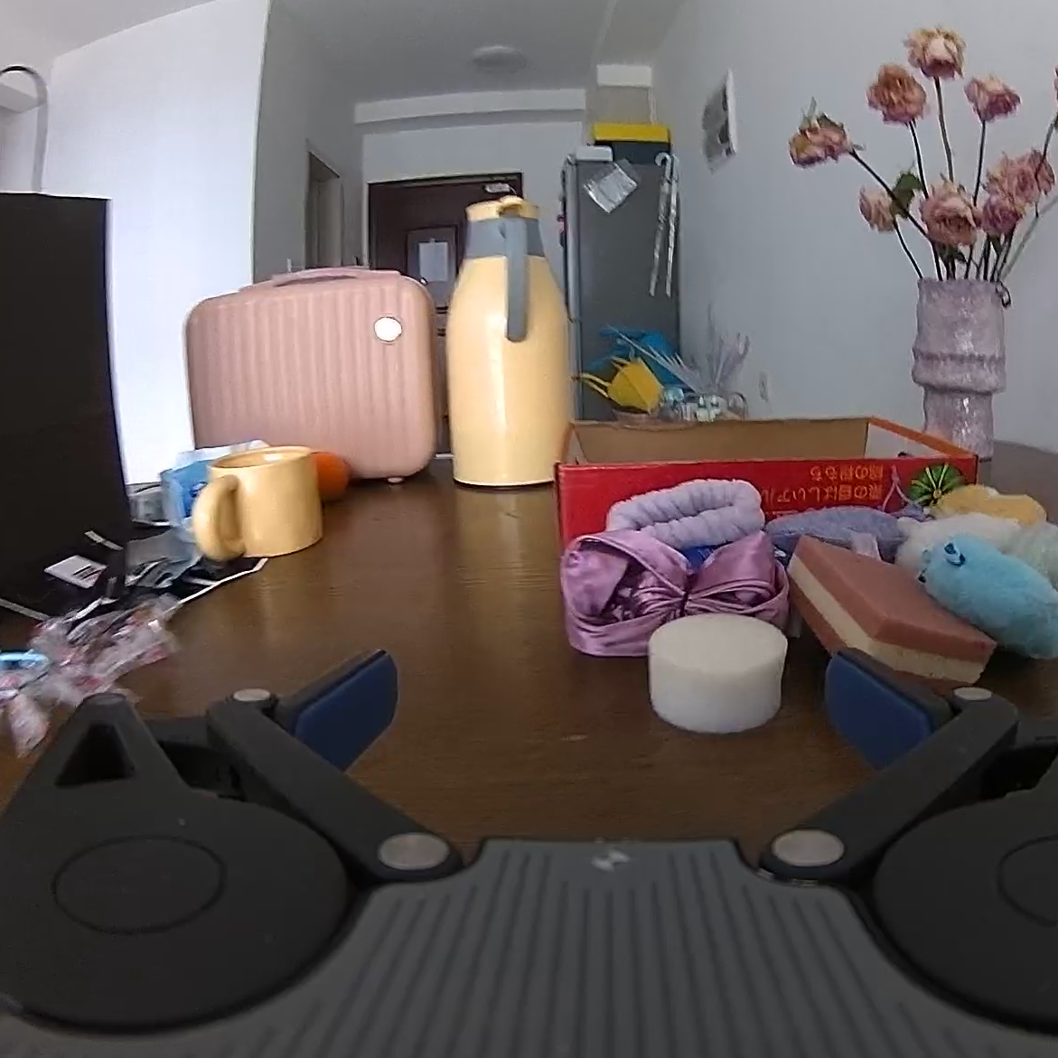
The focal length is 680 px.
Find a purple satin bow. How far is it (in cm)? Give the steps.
Position in the image: (625, 583)
Edges: (563, 594), (788, 594)
Size in the image = 788 - 563 = 225 px
True size ~ 11.1 cm
Depth = focal length * true size / size in the image = 680 * 11.1 / 225 = 33.5 cm
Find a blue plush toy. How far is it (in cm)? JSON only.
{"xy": [971, 578], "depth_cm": 28.7}
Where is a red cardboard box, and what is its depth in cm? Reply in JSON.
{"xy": [800, 464], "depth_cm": 47.3}
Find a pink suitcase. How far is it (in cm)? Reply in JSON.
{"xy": [313, 358], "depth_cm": 69.4}
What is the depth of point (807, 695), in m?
0.293
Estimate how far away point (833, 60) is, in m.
1.427
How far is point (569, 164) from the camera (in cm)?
311.7
